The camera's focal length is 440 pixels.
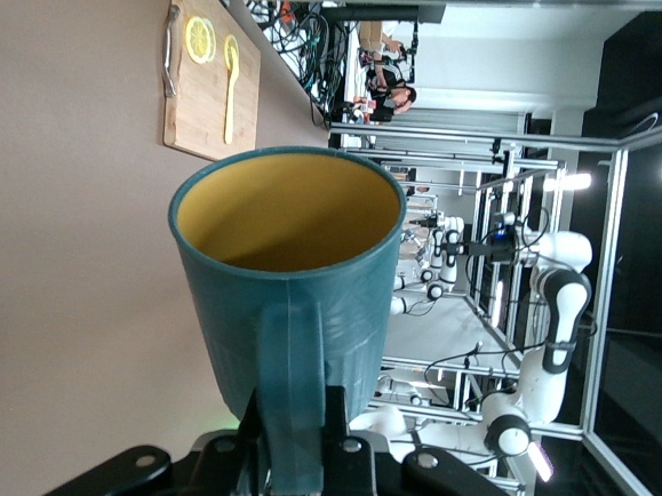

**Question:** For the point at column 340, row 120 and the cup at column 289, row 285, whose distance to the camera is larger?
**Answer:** the point at column 340, row 120

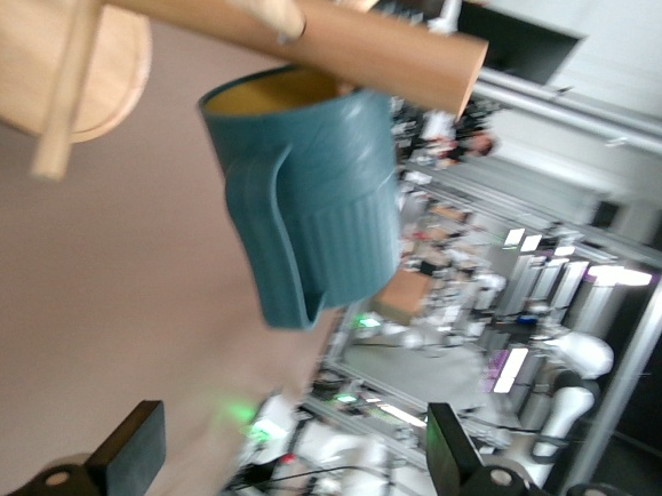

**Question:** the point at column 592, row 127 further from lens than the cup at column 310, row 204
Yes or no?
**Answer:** yes

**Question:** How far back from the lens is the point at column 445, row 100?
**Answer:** 5.5 inches

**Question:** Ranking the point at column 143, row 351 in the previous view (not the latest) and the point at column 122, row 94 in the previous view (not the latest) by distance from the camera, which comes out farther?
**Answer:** the point at column 143, row 351 in the previous view (not the latest)

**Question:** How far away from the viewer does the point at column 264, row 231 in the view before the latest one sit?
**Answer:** 7.5 inches

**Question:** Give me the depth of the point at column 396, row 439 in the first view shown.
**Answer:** 47.8 inches

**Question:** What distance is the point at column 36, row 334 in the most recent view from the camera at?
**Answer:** 15.9 inches

